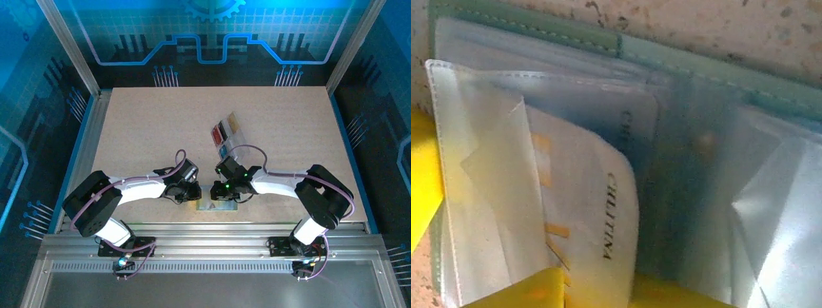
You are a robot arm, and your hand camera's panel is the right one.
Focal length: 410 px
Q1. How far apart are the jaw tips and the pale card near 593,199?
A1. 23 millimeters

